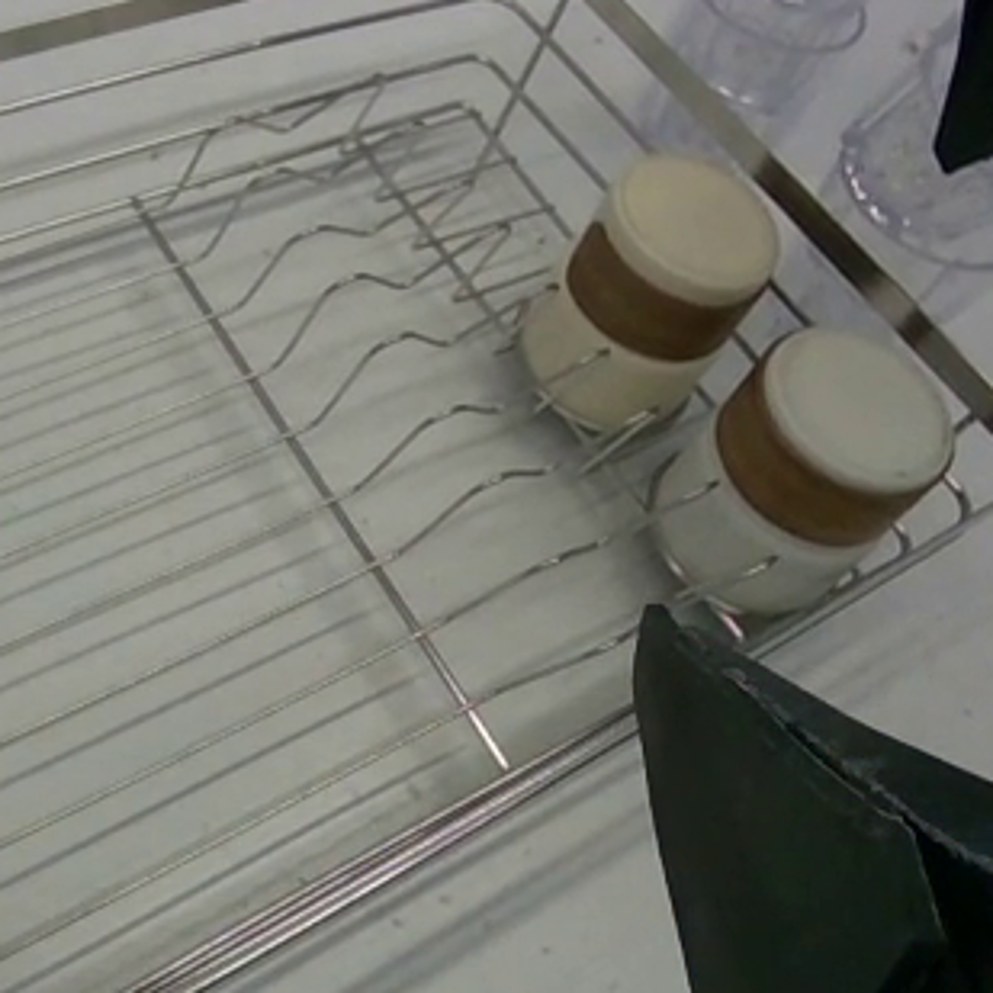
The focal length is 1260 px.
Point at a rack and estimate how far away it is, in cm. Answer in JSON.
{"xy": [72, 355], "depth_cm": 49.6}
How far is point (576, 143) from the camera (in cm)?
60.8
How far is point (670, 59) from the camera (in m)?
0.49
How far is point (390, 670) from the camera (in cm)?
44.7
